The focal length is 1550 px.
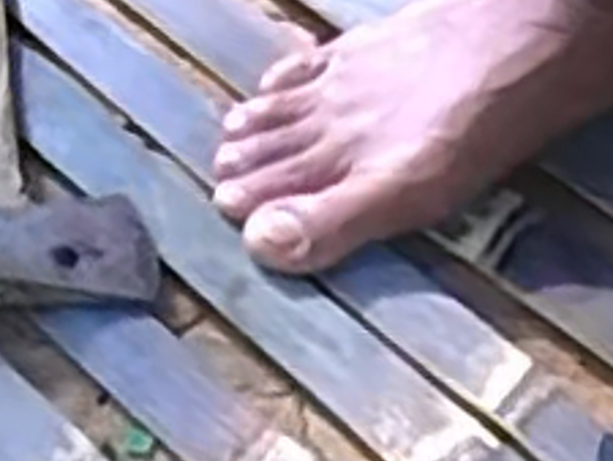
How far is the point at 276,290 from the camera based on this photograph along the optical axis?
564 millimetres

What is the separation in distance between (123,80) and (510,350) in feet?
0.62

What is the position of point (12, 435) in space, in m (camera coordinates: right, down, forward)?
(-0.097, 0.068, 0.510)

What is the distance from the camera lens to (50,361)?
545mm

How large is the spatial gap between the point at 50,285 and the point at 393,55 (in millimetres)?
159

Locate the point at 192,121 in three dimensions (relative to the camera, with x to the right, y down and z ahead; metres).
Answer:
(-0.046, -0.044, 0.623)

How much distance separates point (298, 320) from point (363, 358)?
0.089 ft

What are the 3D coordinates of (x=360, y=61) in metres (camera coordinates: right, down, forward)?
(0.020, -0.064, 0.595)

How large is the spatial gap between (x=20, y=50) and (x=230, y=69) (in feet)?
0.29

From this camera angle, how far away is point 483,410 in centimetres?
54.8

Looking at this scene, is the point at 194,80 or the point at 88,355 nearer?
the point at 88,355

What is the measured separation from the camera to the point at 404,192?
573mm

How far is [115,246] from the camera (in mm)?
554

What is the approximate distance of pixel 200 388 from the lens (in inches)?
20.99

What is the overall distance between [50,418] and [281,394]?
8.3cm

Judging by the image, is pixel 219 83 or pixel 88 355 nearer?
pixel 88 355

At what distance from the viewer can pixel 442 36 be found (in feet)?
1.95

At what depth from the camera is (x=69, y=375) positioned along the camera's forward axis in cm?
54.3

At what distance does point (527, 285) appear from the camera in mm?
586

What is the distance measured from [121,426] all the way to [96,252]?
6.3cm
